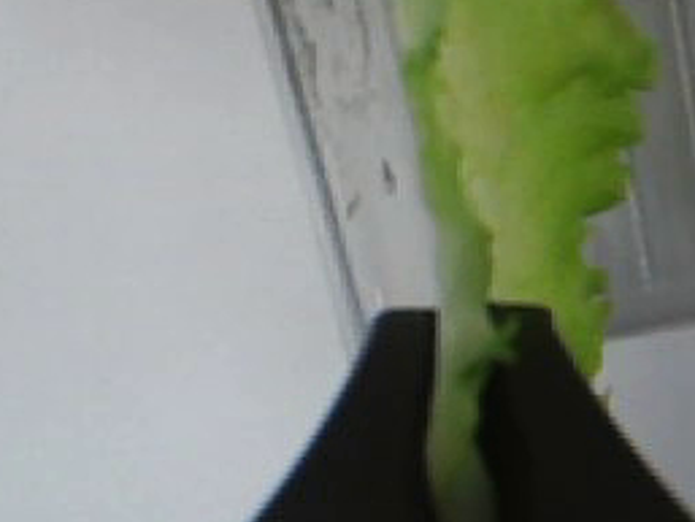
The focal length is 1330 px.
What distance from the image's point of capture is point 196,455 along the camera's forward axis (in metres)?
0.235

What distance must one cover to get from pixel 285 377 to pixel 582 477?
138mm

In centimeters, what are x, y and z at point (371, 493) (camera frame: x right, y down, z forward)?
(0.2, 1.5, 8.9)

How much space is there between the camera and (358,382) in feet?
0.343

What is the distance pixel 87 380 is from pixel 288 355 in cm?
3.4

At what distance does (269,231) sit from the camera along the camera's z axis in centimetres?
21.4

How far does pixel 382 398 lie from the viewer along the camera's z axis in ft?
0.331

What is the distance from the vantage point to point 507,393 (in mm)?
101

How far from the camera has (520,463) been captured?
9.2 centimetres

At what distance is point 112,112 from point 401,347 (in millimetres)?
109

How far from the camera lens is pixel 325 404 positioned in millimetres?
228

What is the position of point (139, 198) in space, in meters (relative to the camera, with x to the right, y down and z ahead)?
(-0.033, -0.010, 0.213)

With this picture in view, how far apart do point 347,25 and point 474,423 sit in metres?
0.103

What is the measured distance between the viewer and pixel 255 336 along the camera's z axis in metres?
0.223

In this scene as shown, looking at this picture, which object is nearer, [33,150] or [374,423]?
[374,423]

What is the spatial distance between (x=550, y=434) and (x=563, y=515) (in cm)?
1.0

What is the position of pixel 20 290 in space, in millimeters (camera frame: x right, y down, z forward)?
(-52, 4, 223)

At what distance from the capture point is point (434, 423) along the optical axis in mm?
99

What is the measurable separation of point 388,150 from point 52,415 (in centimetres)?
7.4
